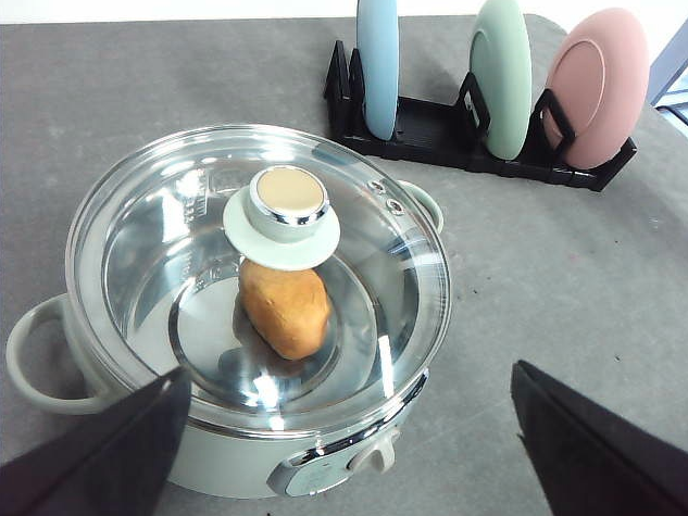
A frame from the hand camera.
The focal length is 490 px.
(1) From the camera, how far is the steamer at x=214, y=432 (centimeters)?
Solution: 25.1 centimeters, roughly.
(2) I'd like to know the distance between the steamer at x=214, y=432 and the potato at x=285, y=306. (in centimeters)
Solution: Looks like 11.2 centimeters.
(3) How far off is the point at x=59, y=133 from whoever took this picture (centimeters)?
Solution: About 53.3 centimeters.
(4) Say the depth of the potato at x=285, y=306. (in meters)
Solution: 0.347 meters, roughly.
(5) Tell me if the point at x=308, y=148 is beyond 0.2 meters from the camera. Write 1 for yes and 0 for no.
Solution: 1
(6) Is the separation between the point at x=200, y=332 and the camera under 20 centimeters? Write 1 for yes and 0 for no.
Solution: 0
